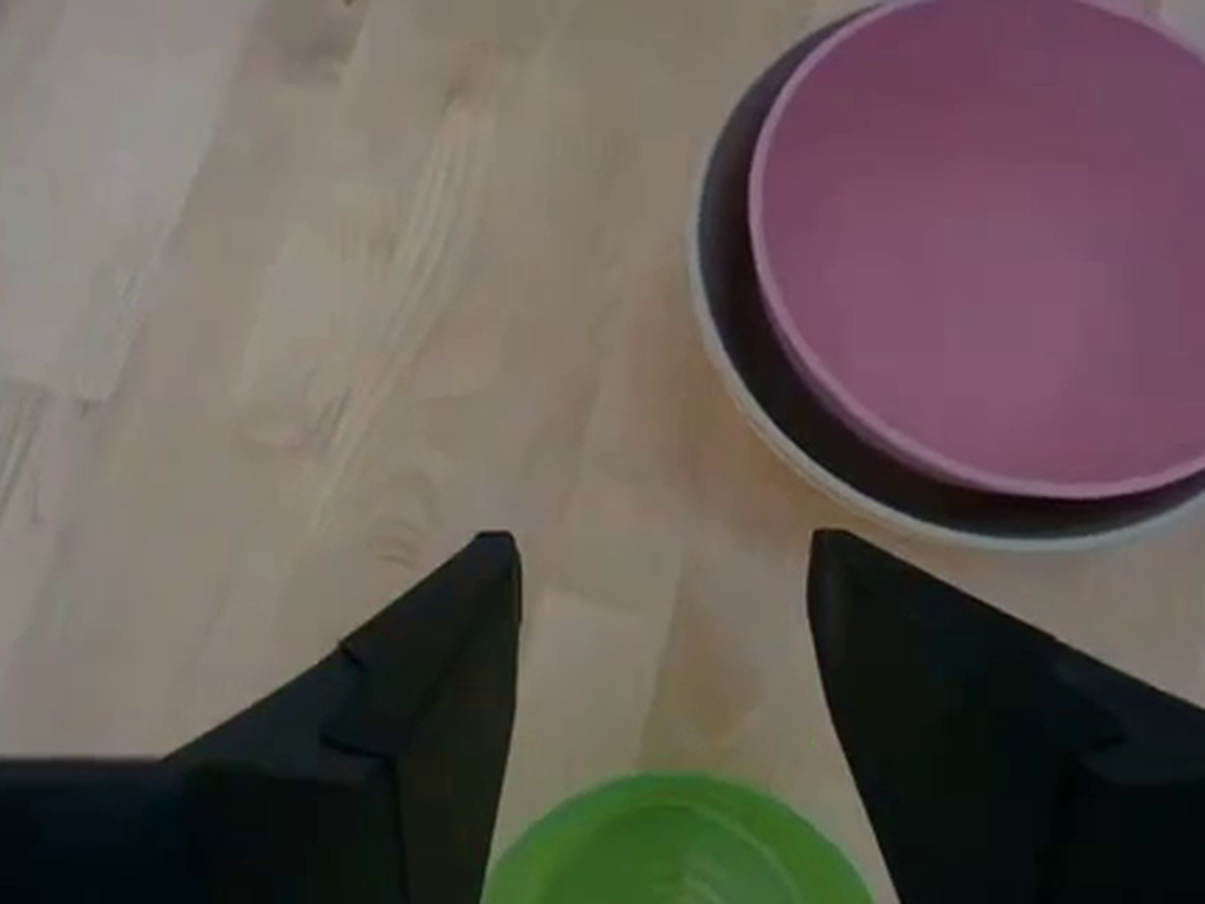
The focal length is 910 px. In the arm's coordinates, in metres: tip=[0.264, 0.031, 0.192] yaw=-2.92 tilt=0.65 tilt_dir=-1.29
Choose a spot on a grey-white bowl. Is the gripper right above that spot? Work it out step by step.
Grey-white bowl: pixel (796, 450)
Going straight down, the gripper lands at: (652, 650)
Error right in the image ≈ 0.038 m
Error up in the image ≈ 0.049 m
Image right, in the arm's axes = (cos(yaw), sin(yaw)) = (cos(-2.92), sin(-2.92)) = (-0.976, -0.220)
Image up, in the arm's axes = (-sin(yaw), cos(yaw)) = (0.220, -0.976)
Move = error right × image right + error up × image up = 0.038 × (-0.976, -0.220) + 0.049 × (0.220, -0.976) = (-0.026, -0.056) m
Target = tip + move = (0.264, 0.031) + (-0.026, -0.056) = (0.238, -0.025) m
Length of the move = √((-0.026)² + (-0.056)²) = 0.062 m
Lined up (within 0.02 m)? 0.062 ≥ 0.02, so no
